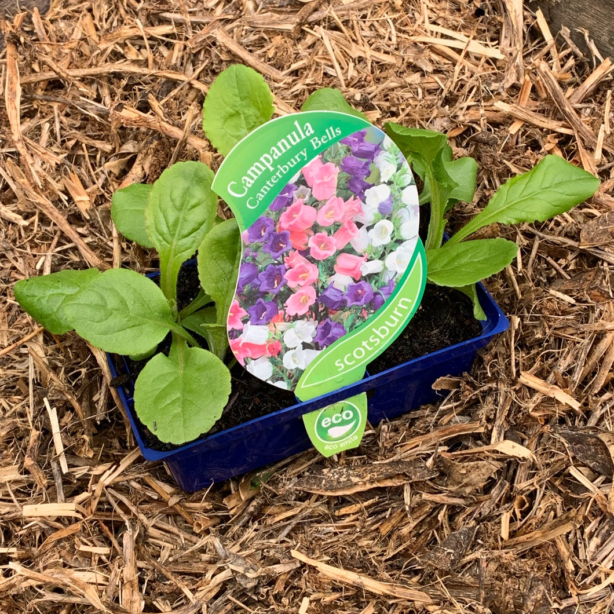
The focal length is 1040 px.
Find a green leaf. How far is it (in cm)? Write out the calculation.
Pixel: (535, 196)
Opposite edges: (449, 241), (589, 174)
Size in the image = sqrt((589 - 449)**2 + (241 - 174)**2) = 155 px
Actual size ~ 5.5 cm
Distance from the camera = focal length * actual size / size in the image = 1040 * 5.5 / 155 = 36.9 cm
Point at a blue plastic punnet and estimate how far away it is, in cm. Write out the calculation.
Pixel: (288, 421)
Opposite edges: (147, 459), (507, 326)
Size in the image = sqrt((507 - 147)**2 + (459 - 326)**2) = 384 px
Actual size ~ 13.6 cm
Distance from the camera = focal length * actual size / size in the image = 1040 * 13.6 / 384 = 36.8 cm
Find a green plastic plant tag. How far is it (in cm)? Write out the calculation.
Pixel: (320, 256)
Opposite edges: (320, 111), (322, 452)
Size in the image = sqrt((322 - 320)**2 + (452 - 111)**2) = 341 px
Actual size ~ 11.2 cm
Distance from the camera = focal length * actual size / size in the image = 1040 * 11.2 / 341 = 34.2 cm
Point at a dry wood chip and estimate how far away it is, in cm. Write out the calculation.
Pixel: (364, 478)
Opposite edges: (292, 486), (435, 471)
Size in the image = sqrt((435 - 292)**2 + (486 - 471)**2) = 144 px
Actual size ~ 5.2 cm
Distance from the camera = focal length * actual size / size in the image = 1040 * 5.2 / 144 = 37.6 cm
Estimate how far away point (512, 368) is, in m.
0.388
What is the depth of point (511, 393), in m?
0.385
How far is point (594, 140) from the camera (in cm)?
42.6
